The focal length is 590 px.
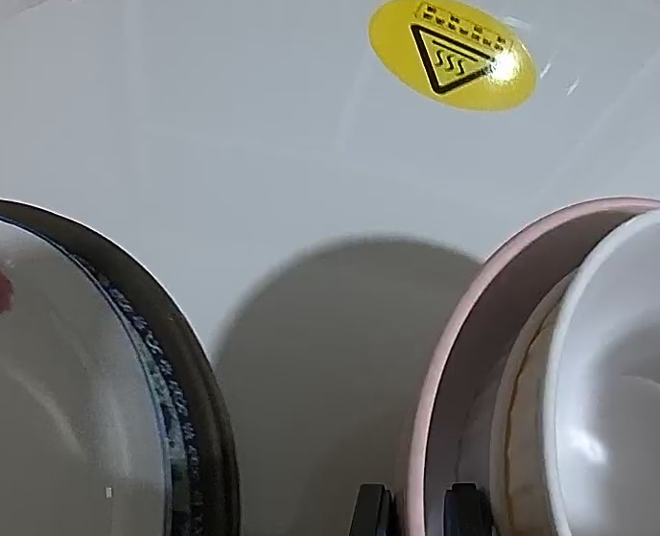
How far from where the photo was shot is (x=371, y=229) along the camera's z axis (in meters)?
0.24

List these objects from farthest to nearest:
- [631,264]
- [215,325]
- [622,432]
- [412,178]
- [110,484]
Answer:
[412,178] > [215,325] > [110,484] > [622,432] > [631,264]

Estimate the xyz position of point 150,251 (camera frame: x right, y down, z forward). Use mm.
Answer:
(-69, -8, 220)

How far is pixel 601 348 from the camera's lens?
0.455 feet

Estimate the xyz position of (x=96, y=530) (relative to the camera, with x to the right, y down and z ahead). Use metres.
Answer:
(-0.076, 0.078, 0.161)

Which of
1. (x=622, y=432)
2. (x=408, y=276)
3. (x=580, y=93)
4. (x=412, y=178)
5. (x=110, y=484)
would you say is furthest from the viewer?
(x=580, y=93)

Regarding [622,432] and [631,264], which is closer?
[631,264]

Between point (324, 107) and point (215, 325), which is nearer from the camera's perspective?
point (215, 325)

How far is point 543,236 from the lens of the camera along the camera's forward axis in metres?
0.13

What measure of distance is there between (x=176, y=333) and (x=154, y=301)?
0.51 inches

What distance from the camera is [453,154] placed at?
26.9cm

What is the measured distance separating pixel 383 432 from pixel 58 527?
117mm

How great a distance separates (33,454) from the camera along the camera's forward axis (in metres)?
0.17

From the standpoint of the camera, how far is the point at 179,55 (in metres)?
0.27

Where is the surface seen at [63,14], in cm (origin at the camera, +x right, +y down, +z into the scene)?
(-14.7, -13.9, 27.6)

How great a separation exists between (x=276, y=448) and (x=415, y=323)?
0.07m

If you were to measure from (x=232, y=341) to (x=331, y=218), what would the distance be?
0.217 ft

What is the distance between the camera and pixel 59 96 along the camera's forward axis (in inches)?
9.79

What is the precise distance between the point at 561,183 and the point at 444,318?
0.11 metres

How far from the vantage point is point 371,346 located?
0.22m

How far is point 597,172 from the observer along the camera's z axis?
28.6 centimetres

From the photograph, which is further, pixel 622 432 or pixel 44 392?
pixel 44 392

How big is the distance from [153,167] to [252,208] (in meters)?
0.05
